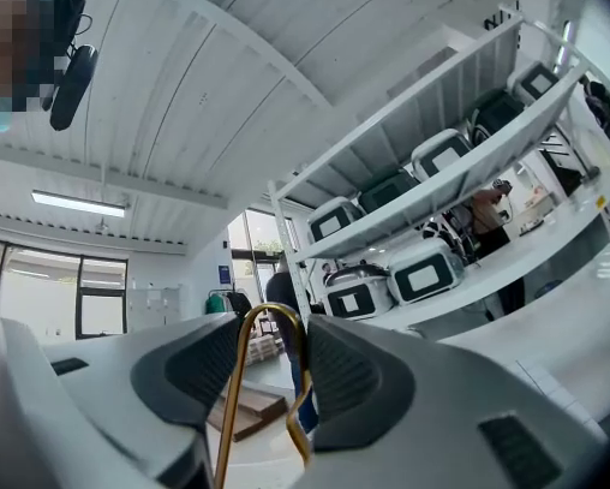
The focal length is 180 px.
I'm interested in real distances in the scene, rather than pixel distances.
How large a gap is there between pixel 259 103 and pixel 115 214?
1.951m

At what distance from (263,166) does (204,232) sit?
1625mm

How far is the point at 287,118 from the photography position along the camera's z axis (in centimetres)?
155.7

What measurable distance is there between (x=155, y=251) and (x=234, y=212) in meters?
1.886

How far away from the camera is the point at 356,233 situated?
77.8 cm

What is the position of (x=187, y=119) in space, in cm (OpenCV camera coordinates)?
(-100.4, -110.0, 115.8)

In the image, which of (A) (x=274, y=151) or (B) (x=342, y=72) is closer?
(B) (x=342, y=72)

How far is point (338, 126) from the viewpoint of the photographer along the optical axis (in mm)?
1569

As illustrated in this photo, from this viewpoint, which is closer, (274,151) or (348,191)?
(348,191)

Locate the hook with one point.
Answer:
(299, 338)

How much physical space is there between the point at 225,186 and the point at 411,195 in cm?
218.6

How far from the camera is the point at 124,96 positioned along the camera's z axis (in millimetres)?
690

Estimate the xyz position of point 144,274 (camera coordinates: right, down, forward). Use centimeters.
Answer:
(-273.9, 60.4, 241.2)

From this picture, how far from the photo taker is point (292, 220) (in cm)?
616.4

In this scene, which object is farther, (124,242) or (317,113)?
(124,242)

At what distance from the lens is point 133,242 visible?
2.356 metres

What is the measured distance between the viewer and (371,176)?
4.001 ft

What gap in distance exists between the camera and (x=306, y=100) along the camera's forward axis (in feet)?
4.699
